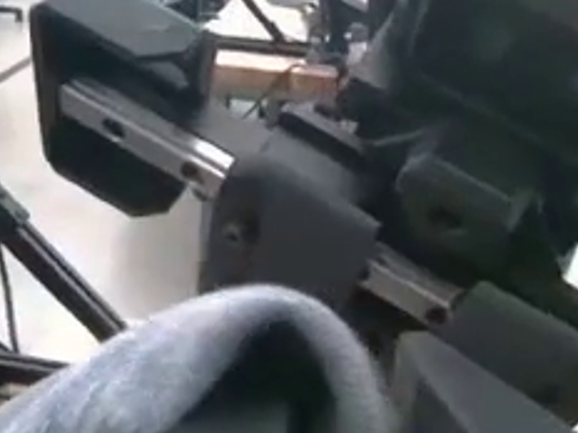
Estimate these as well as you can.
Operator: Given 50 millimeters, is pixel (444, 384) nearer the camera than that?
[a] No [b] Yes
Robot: a
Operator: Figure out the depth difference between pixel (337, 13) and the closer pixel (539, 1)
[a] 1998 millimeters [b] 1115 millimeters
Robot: a
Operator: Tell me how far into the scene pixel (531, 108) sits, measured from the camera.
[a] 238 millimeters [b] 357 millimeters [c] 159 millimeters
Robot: c
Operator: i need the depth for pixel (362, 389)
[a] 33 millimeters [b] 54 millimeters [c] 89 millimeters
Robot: c
